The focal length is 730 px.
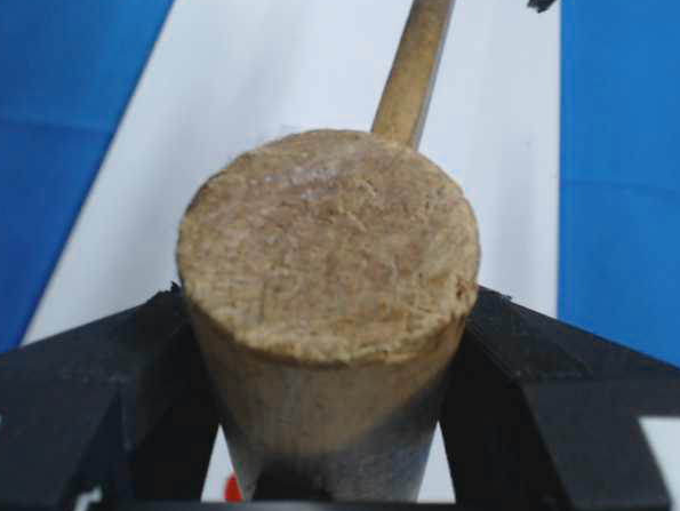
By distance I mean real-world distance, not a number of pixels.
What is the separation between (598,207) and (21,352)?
309 millimetres

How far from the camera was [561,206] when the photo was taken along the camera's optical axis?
0.357m

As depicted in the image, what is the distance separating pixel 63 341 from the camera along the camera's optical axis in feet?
0.352

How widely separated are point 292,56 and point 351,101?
0.049 meters

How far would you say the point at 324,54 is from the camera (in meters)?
0.413

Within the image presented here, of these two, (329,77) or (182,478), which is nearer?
(182,478)

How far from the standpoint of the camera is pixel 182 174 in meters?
0.365

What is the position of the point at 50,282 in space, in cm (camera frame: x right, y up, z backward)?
(-13.3, -1.3, -33.2)

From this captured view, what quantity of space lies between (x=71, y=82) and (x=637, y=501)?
393mm

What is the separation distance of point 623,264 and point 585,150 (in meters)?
0.069

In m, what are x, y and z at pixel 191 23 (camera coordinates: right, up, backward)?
(-0.088, 0.138, -0.430)

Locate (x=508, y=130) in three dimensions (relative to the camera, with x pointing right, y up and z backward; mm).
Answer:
(87, 64, -378)

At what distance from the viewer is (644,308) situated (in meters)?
0.326

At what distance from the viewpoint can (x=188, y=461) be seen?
0.415 feet

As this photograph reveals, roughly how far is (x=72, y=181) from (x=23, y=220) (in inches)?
1.24

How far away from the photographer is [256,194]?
9.7 cm

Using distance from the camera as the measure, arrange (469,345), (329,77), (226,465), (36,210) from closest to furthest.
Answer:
1. (469,345)
2. (226,465)
3. (36,210)
4. (329,77)

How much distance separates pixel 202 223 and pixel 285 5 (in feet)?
1.227

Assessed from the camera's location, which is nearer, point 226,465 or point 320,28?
point 226,465

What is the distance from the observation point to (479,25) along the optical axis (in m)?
0.423

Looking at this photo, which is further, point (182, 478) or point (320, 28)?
point (320, 28)

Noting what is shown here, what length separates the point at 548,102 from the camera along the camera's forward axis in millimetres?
388

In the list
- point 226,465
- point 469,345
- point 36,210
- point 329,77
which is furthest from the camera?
point 329,77
